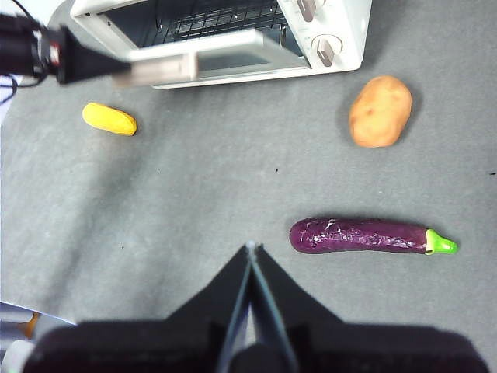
[request] When handing tools across in bottom-to-top image order, which of the potato at <380, 110> or the dark purple eggplant at <314, 235> passes over first?
[reply] the dark purple eggplant
[request] Measuring the gap starting at the potato at <380, 110> and ending at the gripper, which direction would the ruler point, from the camera's view, right or left?
[reply] left
